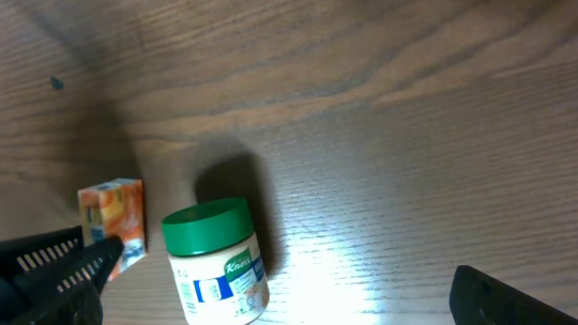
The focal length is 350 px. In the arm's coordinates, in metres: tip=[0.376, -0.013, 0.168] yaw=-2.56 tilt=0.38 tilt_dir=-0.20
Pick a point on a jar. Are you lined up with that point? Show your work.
Jar: pixel (209, 233)
Where the gripper would land: (331, 186)
Error right in the image ≈ -0.074 m
Error up in the image ≈ -0.025 m
Image right, in the arm's axes = (cos(yaw), sin(yaw)) = (cos(-2.56), sin(-2.56)) = (-0.836, -0.549)
Image up, in the arm's axes = (-sin(yaw), cos(yaw)) = (0.549, -0.836)
Move = error right × image right + error up × image up = -0.074 × (-0.836, -0.549) + (-0.025) × (0.549, -0.836) = (0.048, 0.062) m
Target = tip + move = (0.376, -0.013) + (0.048, 0.062) = (0.424, 0.049) m
Distance to move = √(0.048² + 0.062²) = 0.078 m
Lined up (within 0.02 m)? 0.078 ≥ 0.02, so no
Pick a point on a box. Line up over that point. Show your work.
Box: pixel (111, 200)
Where the gripper would land: (331, 186)
Error right in the image ≈ -0.168 m
Error up in the image ≈ -0.014 m
Image right, in the arm's axes = (cos(yaw), sin(yaw)) = (cos(-2.56), sin(-2.56)) = (-0.836, -0.549)
Image up, in the arm's axes = (-sin(yaw), cos(yaw)) = (0.549, -0.836)
Move = error right × image right + error up × image up = -0.168 × (-0.836, -0.549) + (-0.014) × (0.549, -0.836) = (0.133, 0.104) m
Target = tip + move = (0.376, -0.013) + (0.133, 0.104) = (0.509, 0.091) m
Distance to move = √(0.133² + 0.104²) = 0.169 m
Already lined up (within 0.02 m)? 0.169 ≥ 0.02, so no
